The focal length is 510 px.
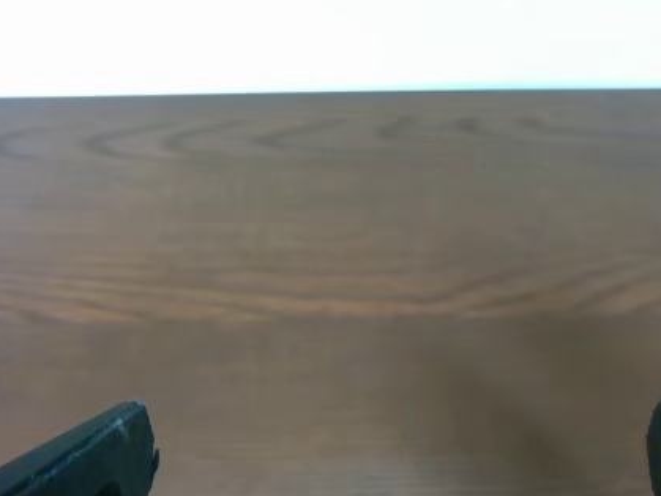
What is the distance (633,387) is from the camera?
0.335 meters

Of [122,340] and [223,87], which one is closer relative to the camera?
[122,340]

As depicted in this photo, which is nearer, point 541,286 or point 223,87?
point 541,286

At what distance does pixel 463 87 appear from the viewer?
63.4cm

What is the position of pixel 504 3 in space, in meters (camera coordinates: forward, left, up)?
(0.562, -0.197, 0.277)

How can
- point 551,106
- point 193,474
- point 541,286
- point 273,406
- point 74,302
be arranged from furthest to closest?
point 551,106
point 74,302
point 541,286
point 273,406
point 193,474

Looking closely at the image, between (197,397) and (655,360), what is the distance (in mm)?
330

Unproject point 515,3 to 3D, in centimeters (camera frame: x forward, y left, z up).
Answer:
(56.0, -21.0, 27.7)

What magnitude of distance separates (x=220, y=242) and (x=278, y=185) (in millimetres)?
88

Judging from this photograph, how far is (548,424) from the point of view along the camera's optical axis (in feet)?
1.068

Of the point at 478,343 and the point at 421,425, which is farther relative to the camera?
the point at 478,343

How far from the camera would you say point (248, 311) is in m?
0.416

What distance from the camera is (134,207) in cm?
51.6

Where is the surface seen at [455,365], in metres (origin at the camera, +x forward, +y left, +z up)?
(0.364, -0.091, -0.086)

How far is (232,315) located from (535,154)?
1.141 feet

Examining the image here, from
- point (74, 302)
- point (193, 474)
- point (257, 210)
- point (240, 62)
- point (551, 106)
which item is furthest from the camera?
point (240, 62)

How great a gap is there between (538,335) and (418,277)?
0.107 metres

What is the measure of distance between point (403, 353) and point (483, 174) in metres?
0.225

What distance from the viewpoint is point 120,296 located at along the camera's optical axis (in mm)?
439

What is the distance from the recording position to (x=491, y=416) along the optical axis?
335mm

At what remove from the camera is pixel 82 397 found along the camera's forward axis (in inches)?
14.91

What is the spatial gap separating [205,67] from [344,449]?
20.11 inches

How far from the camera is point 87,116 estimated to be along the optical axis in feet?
2.092
